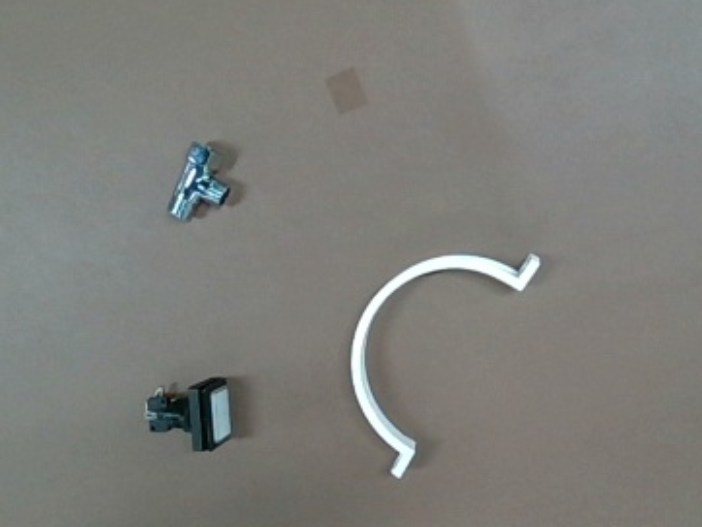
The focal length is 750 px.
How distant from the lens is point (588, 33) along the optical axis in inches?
21.34

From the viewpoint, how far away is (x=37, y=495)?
635 mm

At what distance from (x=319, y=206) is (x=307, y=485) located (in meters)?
0.221

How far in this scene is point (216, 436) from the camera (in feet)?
1.920

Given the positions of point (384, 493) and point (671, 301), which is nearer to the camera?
point (671, 301)

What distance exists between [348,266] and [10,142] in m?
0.279

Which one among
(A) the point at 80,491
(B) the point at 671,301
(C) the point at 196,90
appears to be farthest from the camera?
(A) the point at 80,491

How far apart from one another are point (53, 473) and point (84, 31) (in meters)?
0.349

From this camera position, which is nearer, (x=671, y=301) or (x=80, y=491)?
(x=671, y=301)

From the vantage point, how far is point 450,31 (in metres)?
0.557

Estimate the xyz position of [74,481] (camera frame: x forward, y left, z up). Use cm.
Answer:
(63.0, 22.0, -17.5)

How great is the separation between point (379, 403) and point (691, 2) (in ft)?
1.260

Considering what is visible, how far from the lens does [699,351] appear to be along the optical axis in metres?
0.549

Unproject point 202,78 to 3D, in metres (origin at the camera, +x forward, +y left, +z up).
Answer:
(0.587, 0.111, 0.141)

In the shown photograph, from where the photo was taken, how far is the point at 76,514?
63.2 centimetres

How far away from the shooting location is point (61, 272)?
61.6 centimetres

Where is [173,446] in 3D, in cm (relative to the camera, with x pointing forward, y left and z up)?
(61.5, 13.9, -14.6)

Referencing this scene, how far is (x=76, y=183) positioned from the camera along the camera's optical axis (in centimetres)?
60.8

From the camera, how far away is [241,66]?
1.909 feet

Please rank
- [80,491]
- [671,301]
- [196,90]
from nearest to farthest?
[671,301] → [196,90] → [80,491]

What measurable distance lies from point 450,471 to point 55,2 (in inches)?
18.57

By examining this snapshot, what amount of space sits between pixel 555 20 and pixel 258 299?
0.309 m

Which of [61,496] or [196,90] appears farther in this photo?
[61,496]
